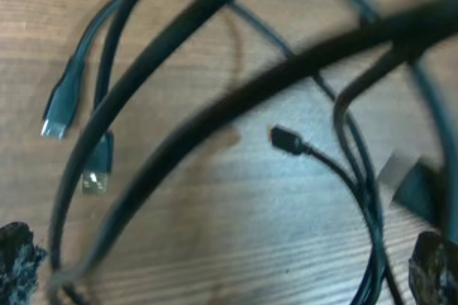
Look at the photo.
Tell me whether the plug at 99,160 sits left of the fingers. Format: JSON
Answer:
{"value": true}
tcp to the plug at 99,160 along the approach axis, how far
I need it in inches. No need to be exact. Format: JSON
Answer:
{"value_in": 5}
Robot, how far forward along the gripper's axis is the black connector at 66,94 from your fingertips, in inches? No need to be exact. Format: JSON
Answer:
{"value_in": 5}
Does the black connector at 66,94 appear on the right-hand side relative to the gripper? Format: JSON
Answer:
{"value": false}
